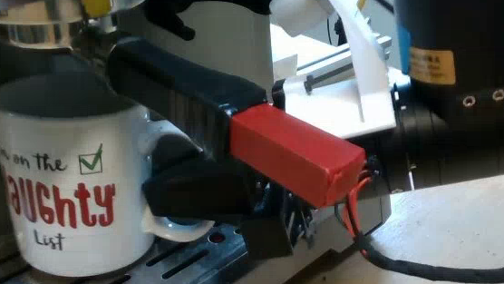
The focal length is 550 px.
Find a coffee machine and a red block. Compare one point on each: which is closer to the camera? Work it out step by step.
Coffee machine: at (220, 43), depth ~ 39.2 cm
Red block: at (297, 156), depth ~ 17.9 cm
Depths: 17.9 < 39.2
Closer: red block
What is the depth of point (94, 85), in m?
0.295
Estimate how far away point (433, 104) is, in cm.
25.7
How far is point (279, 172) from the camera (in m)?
0.187
